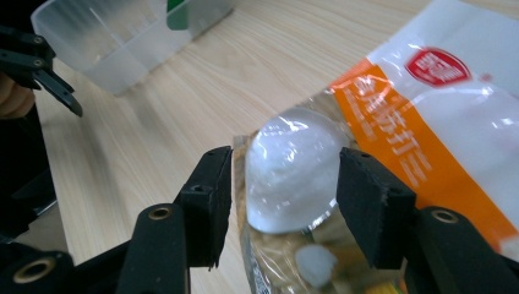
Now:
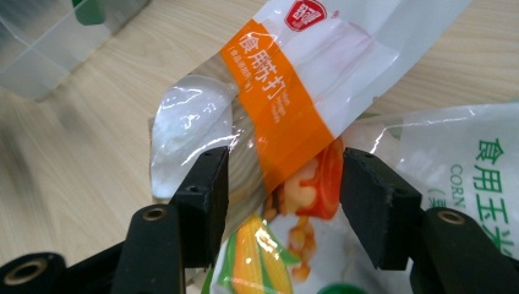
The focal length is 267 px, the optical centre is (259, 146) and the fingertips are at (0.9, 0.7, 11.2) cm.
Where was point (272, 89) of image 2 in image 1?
[399, 144]
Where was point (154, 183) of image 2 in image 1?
[252, 213]
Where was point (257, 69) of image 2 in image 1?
[375, 115]
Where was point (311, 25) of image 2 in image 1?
[451, 83]
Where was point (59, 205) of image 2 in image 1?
[136, 206]
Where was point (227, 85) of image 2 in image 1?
[337, 124]
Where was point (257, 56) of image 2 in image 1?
[372, 100]
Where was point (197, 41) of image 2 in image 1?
[283, 61]
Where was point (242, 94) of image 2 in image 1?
[363, 141]
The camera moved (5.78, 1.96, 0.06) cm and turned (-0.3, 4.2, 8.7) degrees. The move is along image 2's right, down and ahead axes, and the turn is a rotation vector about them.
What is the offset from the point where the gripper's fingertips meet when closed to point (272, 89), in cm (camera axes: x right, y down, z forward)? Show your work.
Match in image 1: (399, 144)
Lens distortion: small
With the camera's turn undone = (399, 144) rotated by (0.3, -4.2, -8.7) degrees = (373, 124)
Parallax in x = 373 - 272 = 101 px
Pixels from centre = 373 - 259 = 114 px
Depth = (focal length × move right - pixels from centre × move ahead) / parallax = (267 × 5.78 - 114 × 0.06) / 101 = (1543.26 - 6.84) / 101 = 1536.42 / 101 = 15.2 cm
Right of the camera = (x - centre x) × depth / focal length = (272 - 259) × 15.2 / 267 = 0.7 cm
Down from the camera = (y - centre y) × depth / focal length = (89 - 146) × 15.2 / 267 = -3.2 cm
From the fingertips = (right, down, depth) - fingertips = (0.7, -3.2, 15.2) - (0.9, 0.7, 11.2) = (-0.2, -3.9, 4.0) cm
Between the fingers? no
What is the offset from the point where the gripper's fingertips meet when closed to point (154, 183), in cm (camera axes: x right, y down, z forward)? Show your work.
Match in image 1: (252, 213)
Lens distortion: small
With the camera's turn undone = (252, 213) rotated by (0.3, -4.2, -8.7) degrees = (243, 214)
Parallax in x = 243 - 154 = 89 px
Pixels from centre = 243 - 259 = -16 px
Depth = (focal length × move right - pixels from centre × move ahead) / parallax = (267 × 5.78 - (-16) × 0.06) / 89 = (1543.26 - (-0.96)) / 89 = 1544.22 / 89 = 17.4 cm
Right of the camera = (x - centre x) × depth / focal length = (154 - 259) × 17.4 / 267 = -6.8 cm
Down from the camera = (y - centre y) × depth / focal length = (183 - 146) × 17.4 / 267 = 2.4 cm
From the fingertips = (right, down, depth) - fingertips = (-6.8, 2.4, 17.4) - (0.9, 0.7, 11.2) = (-7.7, 1.7, 6.2) cm
Between the fingers? no
